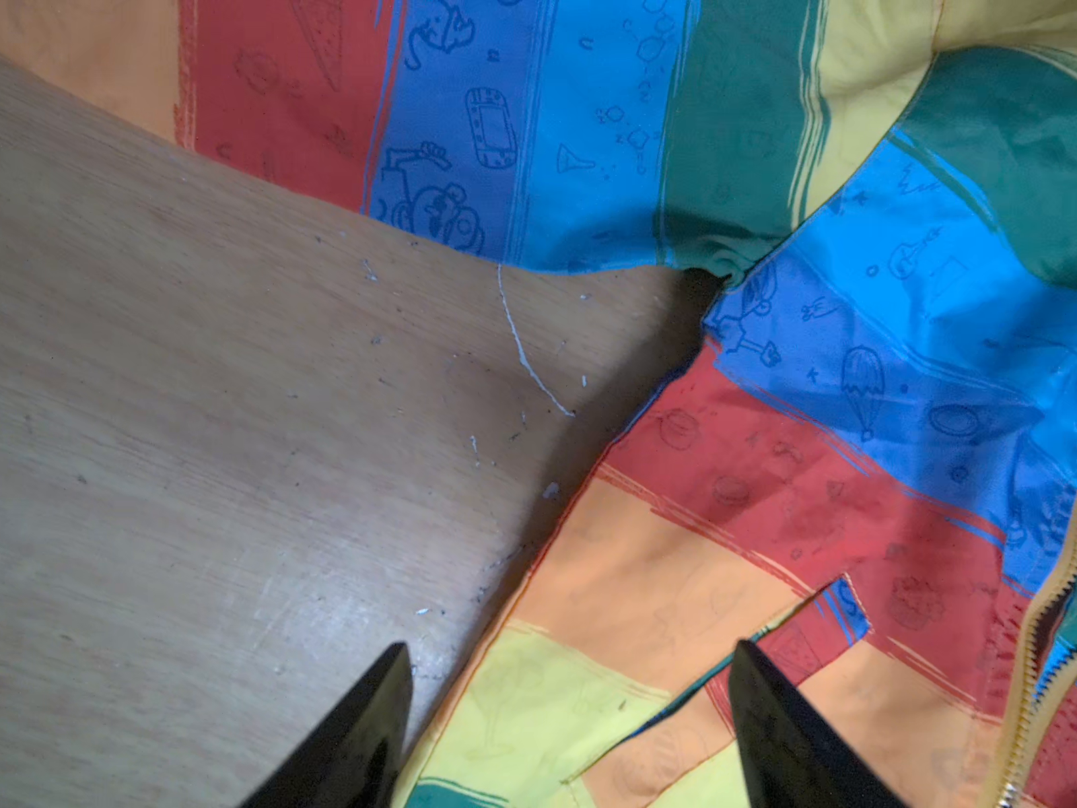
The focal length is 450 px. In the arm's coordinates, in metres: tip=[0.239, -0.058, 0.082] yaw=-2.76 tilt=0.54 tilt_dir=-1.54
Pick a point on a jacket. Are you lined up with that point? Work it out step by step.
Jacket: at (809, 433)
Going straight down, the gripper lands at: (510, 555)
Error right in the picture: about 0.120 m
Error up in the picture: about 0.042 m
Picture right, in the arm's axes = (cos(yaw), sin(yaw)) = (cos(-2.76), sin(-2.76)) = (-0.928, -0.372)
Picture up, in the arm's axes = (-sin(yaw), cos(yaw)) = (0.372, -0.928)
Move = error right * picture right + error up * picture up = 0.120 * (-0.928, -0.372) + 0.042 * (0.372, -0.928) = (-0.096, -0.084) m
Goal = tip + move = (0.239, -0.058) + (-0.096, -0.084) = (0.143, -0.142) m
Distance to move = sqrt((-0.096)^2 + (-0.084)^2) = 0.128 m
Lined up (within 0.02 m)? 0.128 >= 0.02, so no
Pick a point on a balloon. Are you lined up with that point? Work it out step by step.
Balloon: at (863, 384)
Going straight down, the gripper lands at: (510, 555)
Error right in the picture: about 0.145 m
Error up in the picture: about 0.061 m
Picture right, in the arm's axes = (cos(yaw), sin(yaw)) = (cos(-2.76), sin(-2.76)) = (-0.928, -0.372)
Picture up, in the arm's axes = (-sin(yaw), cos(yaw)) = (0.372, -0.928)
Move = error right * picture right + error up * picture up = 0.145 * (-0.928, -0.372) + 0.061 * (0.372, -0.928) = (-0.112, -0.111) m
Goal = tip + move = (0.239, -0.058) + (-0.112, -0.111) = (0.127, -0.169) m
Distance to move = sqrt((-0.112)^2 + (-0.111)^2) = 0.158 m
Lined up (within 0.02 m)? 0.158 >= 0.02, so no
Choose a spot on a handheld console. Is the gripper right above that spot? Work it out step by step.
Handheld console: at (491, 130)
Going straight down, the gripper lands at: (510, 555)
Error right in the picture: about -0.009 m
Error up in the picture: about 0.148 m
Picture right, in the arm's axes = (cos(yaw), sin(yaw)) = (cos(-2.76), sin(-2.76)) = (-0.928, -0.372)
Picture up, in the arm's axes = (-sin(yaw), cos(yaw)) = (0.372, -0.928)
Move = error right * picture right + error up * picture up = -0.009 * (-0.928, -0.372) + 0.148 * (0.372, -0.928) = (0.063, -0.134) m
Goal = tip + move = (0.239, -0.058) + (0.063, -0.134) = (0.302, -0.192) m
Distance to move = sqrt(0.063^2 + (-0.134)^2) = 0.148 m
Lined up (within 0.02 m)? 0.148 >= 0.02, so no
